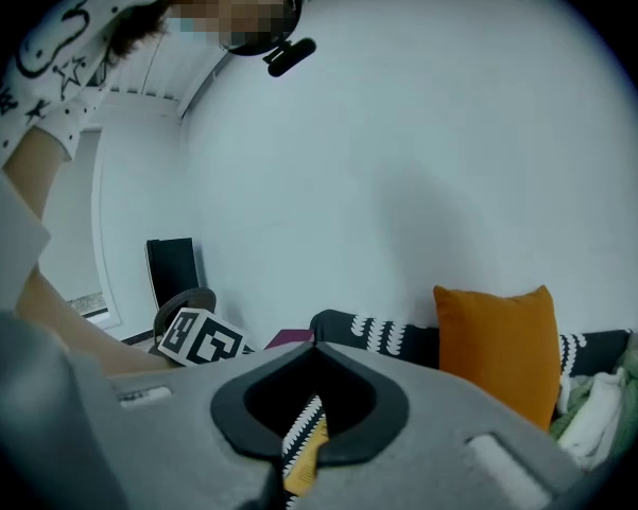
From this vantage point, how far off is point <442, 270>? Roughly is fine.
~403 millimetres
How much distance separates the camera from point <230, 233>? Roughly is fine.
~958 millimetres
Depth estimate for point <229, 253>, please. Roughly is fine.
~999 millimetres
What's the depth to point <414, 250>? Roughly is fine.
~443 millimetres
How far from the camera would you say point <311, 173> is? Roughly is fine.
~596 millimetres
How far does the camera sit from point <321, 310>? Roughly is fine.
~653 millimetres
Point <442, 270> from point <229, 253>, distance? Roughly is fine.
~1132 millimetres
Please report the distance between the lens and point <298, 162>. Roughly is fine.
~621 millimetres
